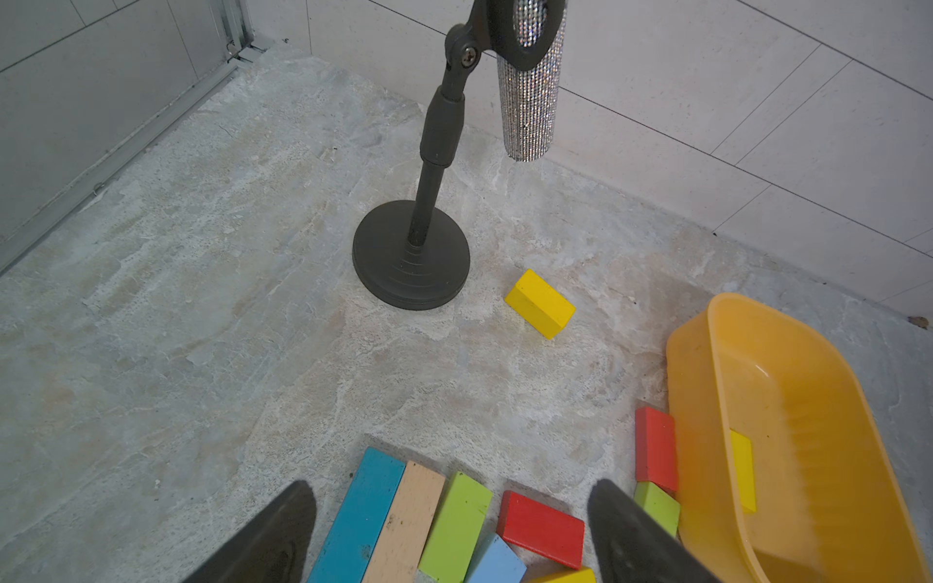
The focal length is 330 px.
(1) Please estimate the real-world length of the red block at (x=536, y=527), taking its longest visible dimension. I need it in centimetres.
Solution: 6.2 cm
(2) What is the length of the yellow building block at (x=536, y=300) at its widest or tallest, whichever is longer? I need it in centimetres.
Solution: 5.5 cm
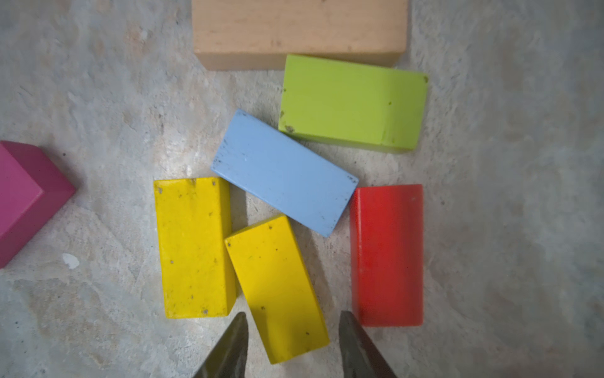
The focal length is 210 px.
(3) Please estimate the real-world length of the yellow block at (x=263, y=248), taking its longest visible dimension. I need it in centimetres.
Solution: 6.1 cm
